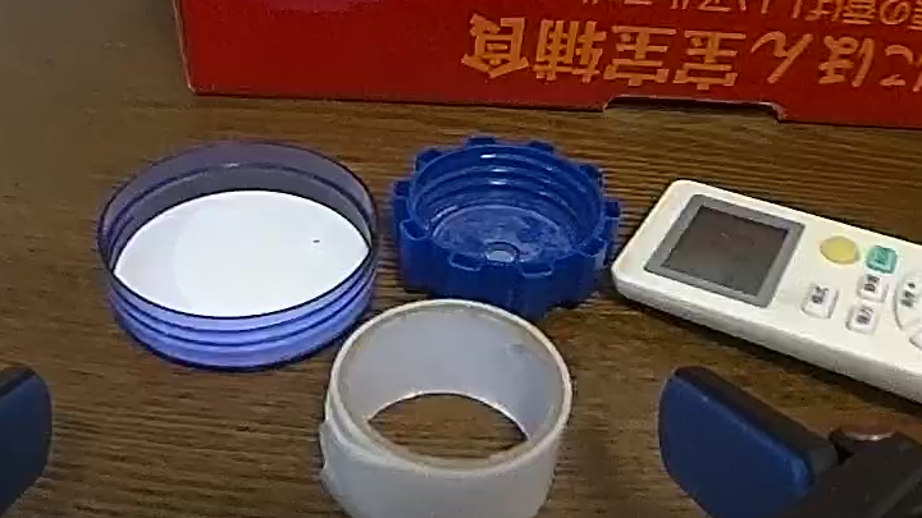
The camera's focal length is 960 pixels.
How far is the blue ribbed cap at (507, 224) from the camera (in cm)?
21.8
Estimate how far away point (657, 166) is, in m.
0.267
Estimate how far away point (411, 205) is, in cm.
21.8
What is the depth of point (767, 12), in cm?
26.1
